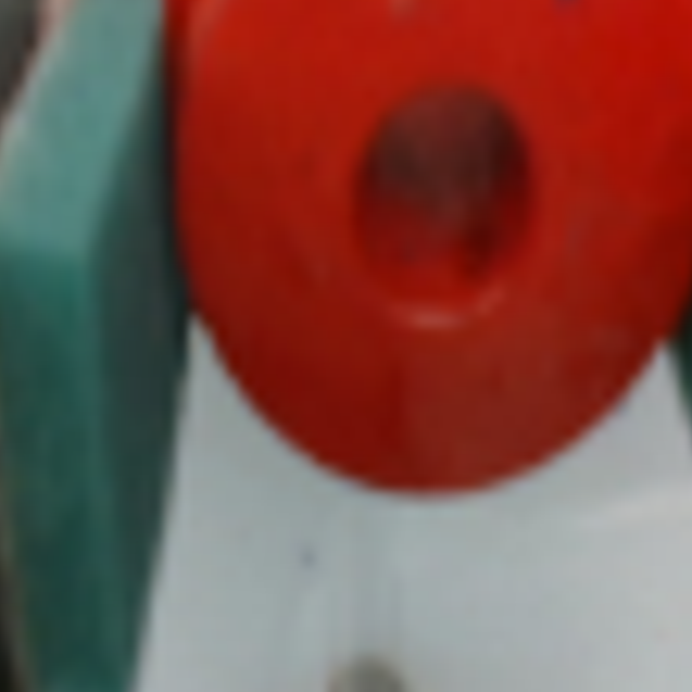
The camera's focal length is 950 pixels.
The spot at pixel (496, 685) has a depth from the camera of 32.0 centimetres.
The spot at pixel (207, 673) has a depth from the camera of 31.7 centimetres.
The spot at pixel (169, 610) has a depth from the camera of 31.2 centimetres.
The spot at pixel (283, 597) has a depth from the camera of 30.6 centimetres.
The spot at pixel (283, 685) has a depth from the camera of 32.0 centimetres.
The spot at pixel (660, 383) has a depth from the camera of 28.0 centimetres.
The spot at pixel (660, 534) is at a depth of 30.0 centimetres.
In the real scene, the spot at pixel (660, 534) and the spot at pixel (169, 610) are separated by 16.6 centimetres, point to point.
